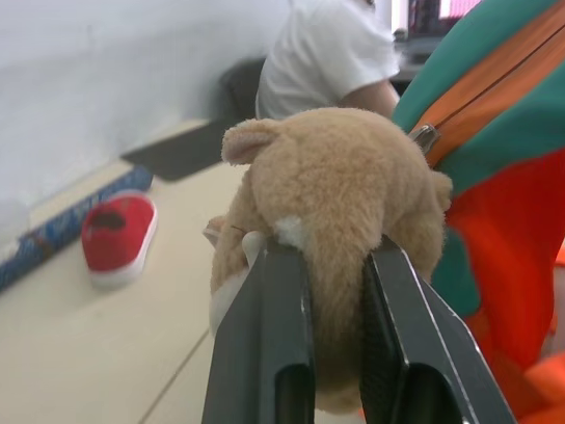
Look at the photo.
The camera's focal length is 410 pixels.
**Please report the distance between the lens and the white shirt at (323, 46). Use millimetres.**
It's roughly 883mm from the lens.

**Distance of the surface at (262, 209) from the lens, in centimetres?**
Approximately 9.1cm.

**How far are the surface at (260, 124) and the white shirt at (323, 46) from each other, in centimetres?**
I'd say 85.8cm.

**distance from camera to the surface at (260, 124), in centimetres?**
Roughly 9.9cm.

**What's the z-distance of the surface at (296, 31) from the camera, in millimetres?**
910mm or so.

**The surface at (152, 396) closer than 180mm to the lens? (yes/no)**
No.

